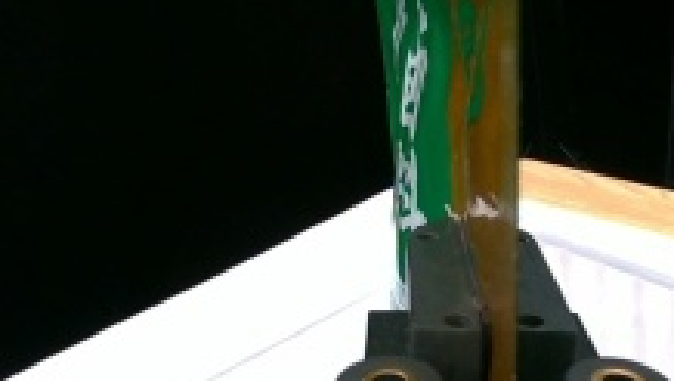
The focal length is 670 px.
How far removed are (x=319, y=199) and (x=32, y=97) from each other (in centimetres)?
51.3

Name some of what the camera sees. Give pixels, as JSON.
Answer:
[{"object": "pouch", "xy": [449, 69]}]

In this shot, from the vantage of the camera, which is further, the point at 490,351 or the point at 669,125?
the point at 669,125

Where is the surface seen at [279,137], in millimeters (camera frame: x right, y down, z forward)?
(-98, -91, 1230)

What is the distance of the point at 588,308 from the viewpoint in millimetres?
210

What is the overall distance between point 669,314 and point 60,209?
101.6cm

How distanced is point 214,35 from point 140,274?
1.338 feet

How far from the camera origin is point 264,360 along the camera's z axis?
0.673 ft

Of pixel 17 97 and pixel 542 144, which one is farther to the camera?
pixel 542 144

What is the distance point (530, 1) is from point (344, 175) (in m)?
0.508

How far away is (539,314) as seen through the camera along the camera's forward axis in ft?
0.266

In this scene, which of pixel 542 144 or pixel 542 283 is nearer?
pixel 542 283

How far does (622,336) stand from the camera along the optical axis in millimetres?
199

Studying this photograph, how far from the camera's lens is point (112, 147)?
3.553 ft

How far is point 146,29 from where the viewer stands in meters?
1.077

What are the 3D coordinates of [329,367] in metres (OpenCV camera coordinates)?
(-0.002, 0.057, 0.215)

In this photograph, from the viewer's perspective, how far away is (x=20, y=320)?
41.72 inches

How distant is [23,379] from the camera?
1.371 feet
